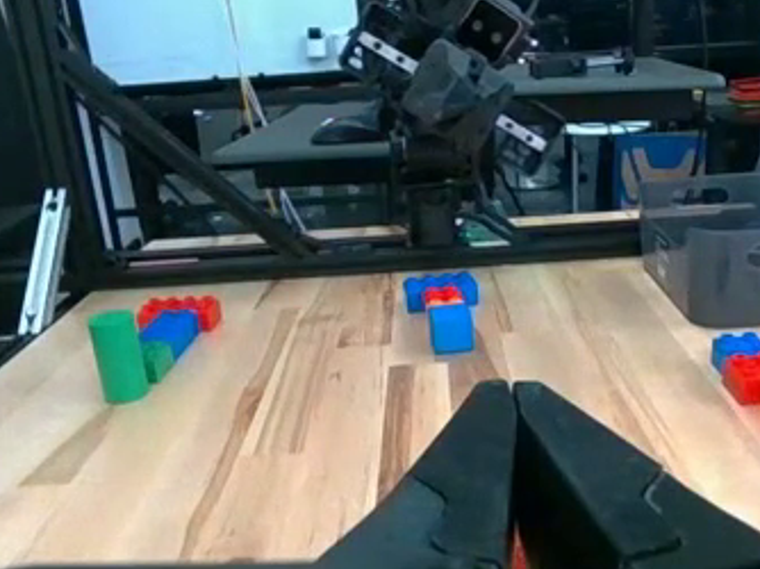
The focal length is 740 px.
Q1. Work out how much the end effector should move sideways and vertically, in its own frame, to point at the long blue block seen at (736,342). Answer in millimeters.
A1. 189 millimeters to the right / 163 millimeters down

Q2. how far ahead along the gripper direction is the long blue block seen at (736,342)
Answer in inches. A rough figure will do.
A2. 15 inches

